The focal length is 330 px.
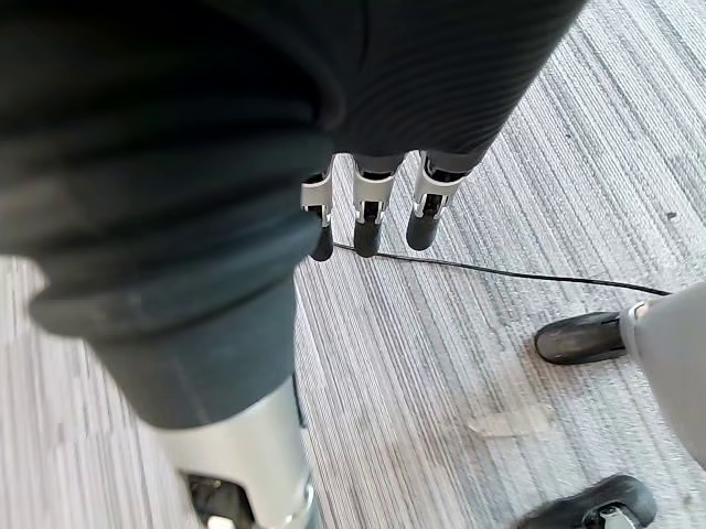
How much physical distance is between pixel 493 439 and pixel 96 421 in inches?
37.75

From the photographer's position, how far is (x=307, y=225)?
6.5 centimetres

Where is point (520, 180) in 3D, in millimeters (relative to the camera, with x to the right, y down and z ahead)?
(279, -158, 533)

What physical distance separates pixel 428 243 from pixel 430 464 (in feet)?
1.57

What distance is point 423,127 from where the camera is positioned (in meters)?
0.07

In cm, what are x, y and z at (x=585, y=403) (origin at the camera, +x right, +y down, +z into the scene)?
(34.2, 17.8, 47.5)

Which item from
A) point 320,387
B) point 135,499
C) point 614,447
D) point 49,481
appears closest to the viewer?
point 614,447

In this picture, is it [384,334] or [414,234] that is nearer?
[414,234]

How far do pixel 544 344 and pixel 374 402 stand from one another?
28.2cm

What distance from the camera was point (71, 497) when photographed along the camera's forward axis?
0.90m

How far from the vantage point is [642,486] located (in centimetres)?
43.8

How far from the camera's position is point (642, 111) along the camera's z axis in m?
0.49

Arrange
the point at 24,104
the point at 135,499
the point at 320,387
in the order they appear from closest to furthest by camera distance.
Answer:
the point at 24,104 → the point at 320,387 → the point at 135,499

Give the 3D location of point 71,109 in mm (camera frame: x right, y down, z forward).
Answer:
(-31, -19, 37)

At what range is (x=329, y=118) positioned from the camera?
0.201 ft

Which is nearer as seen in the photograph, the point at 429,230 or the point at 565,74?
the point at 429,230

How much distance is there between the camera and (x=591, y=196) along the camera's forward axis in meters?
0.50

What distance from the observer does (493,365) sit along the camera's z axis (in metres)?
0.52

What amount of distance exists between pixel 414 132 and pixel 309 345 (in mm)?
578

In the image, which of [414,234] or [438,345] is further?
[438,345]

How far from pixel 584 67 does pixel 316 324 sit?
1.993ft

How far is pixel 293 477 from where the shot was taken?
0.07 meters

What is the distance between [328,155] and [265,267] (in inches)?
1.02
